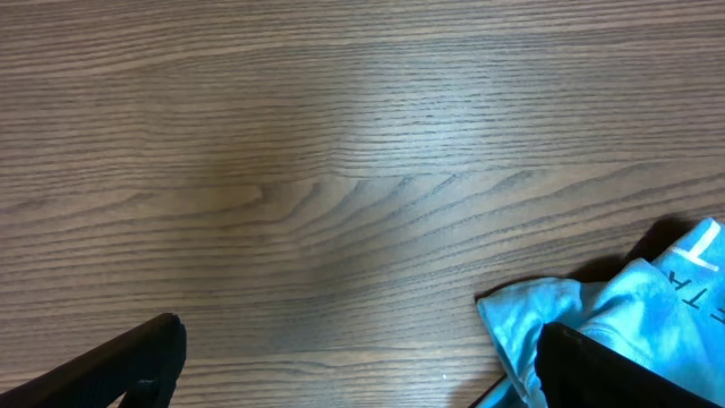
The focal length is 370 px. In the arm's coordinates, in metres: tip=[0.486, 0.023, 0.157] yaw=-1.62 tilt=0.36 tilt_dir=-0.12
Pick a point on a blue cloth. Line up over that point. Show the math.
Blue cloth: at (650, 313)
Spot straight below the gripper: (355, 232)
Gap right in the image ≈ 0.185 m
Gap up in the image ≈ -0.044 m
Image right, in the arm's axes = (cos(yaw), sin(yaw)) = (cos(-1.62), sin(-1.62)) = (-0.049, -0.999)
Image up, in the arm's axes = (-sin(yaw), cos(yaw)) = (0.999, -0.049)
Move = gap right * image right + gap up * image up = 0.185 * (-0.049, -0.999) + (-0.044) * (0.999, -0.049) = (-0.053, -0.183) m
Goal = tip + move = (0.486, 0.023) + (-0.053, -0.183) = (0.433, -0.160) m
Distance to move = sqrt((-0.053)^2 + (-0.183)^2) = 0.191 m
Lined up before moving (within 0.02 m)? 0.191 >= 0.02, so no
